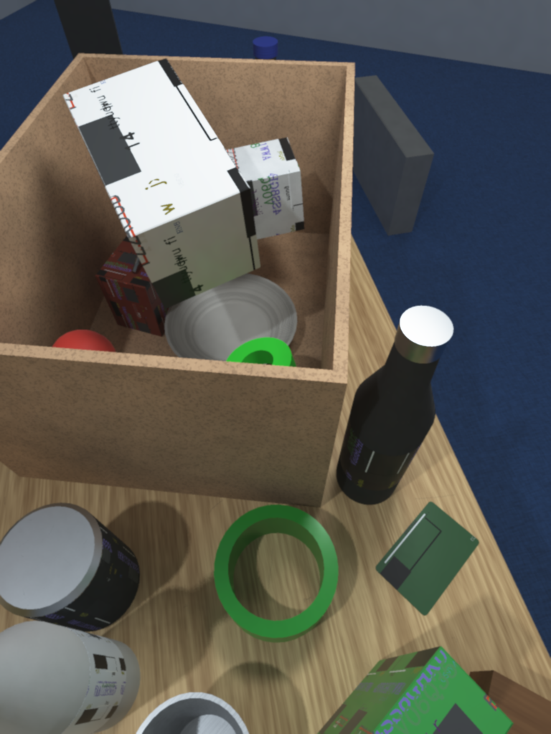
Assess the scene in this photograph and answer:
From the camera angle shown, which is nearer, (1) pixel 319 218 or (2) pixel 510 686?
(2) pixel 510 686

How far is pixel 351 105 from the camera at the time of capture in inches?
16.94

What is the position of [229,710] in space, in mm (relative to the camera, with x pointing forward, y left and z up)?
(287, 29, -215)

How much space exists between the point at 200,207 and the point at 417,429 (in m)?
0.217

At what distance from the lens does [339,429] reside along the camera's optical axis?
48.3cm

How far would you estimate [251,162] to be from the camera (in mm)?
471

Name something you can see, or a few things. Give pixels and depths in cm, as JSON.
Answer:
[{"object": "box", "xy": [168, 180], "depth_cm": 33.3}, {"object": "plate", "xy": [229, 318], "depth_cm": 56.3}]

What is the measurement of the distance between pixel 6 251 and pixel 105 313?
18.1 cm

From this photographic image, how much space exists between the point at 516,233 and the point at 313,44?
202.5 cm

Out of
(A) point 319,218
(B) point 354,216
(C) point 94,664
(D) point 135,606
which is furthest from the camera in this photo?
(B) point 354,216

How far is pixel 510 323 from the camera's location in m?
1.645

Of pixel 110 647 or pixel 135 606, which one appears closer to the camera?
pixel 110 647

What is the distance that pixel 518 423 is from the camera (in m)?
1.419

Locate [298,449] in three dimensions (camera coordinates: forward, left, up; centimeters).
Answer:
(33.5, -1.7, -6.0)

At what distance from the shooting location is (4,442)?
387mm

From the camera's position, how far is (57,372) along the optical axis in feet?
0.920

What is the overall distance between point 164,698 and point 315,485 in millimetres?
199

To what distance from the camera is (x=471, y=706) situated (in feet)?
0.686
